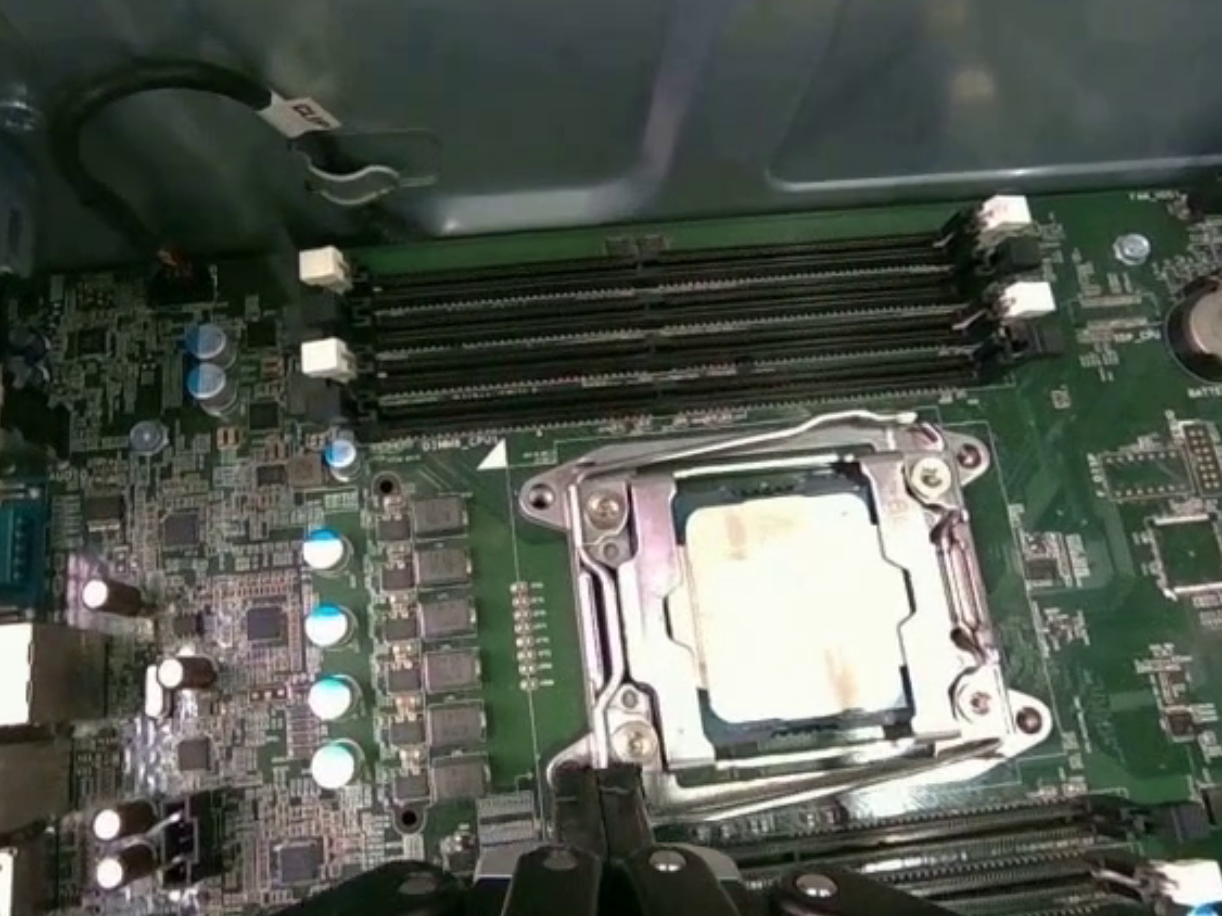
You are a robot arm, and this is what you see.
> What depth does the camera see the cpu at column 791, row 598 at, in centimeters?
17.3
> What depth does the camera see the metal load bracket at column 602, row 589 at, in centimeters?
17.6
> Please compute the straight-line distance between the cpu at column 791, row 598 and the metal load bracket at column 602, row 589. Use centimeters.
3.8
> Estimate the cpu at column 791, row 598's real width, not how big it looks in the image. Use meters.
0.046
